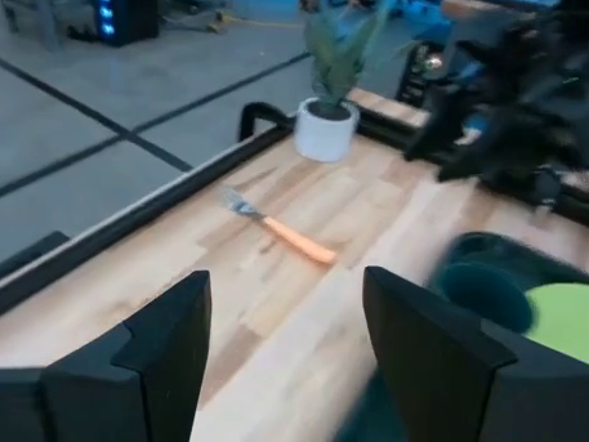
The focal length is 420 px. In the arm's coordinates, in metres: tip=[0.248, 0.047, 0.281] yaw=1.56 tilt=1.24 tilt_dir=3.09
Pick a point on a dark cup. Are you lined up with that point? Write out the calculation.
Dark cup: at (477, 286)
Going straight down, the gripper lands: below the picture
Offset right in the picture ≈ 0.228 m
Offset up in the picture ≈ 0.187 m
Picture right, in the arm's axes = (cos(yaw), sin(yaw)) = (cos(1.56), sin(1.56)) = (0.011, 1.000)
Picture up, in the arm's axes = (-sin(yaw), cos(yaw)) = (-1.000, 0.011)
Move = offset right · picture right + offset up · picture up = 0.228 · (0.011, 1.000) + 0.187 · (-1.000, 0.011) = (-0.184, 0.230) m
Goal = tip + move = (0.248, 0.047) + (-0.184, 0.230) = (0.064, 0.277) m
Distance to move = √((-0.184)² + 0.230²) = 0.295 m
Lined up (within 0.02 m)? 0.295 ≥ 0.02, so no
